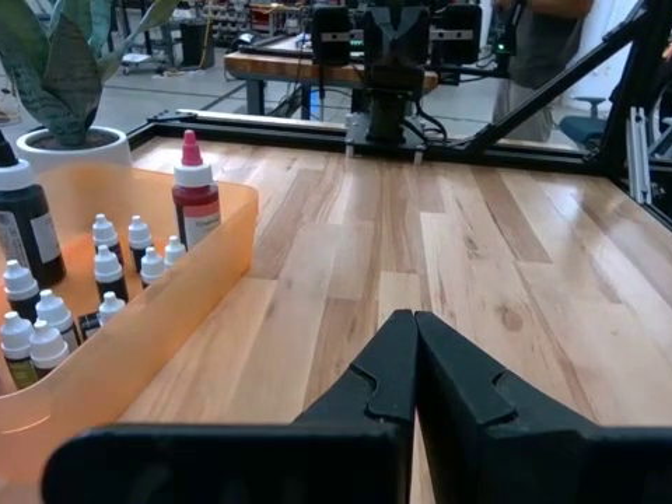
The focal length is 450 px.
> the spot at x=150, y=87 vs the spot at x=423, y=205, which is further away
The spot at x=150, y=87, it's more distant.
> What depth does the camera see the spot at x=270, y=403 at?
Depth: 0.275 metres.
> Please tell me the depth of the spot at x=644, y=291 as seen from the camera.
It's roughly 0.401 metres from the lens.
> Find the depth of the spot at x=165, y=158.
0.682 metres, roughly.
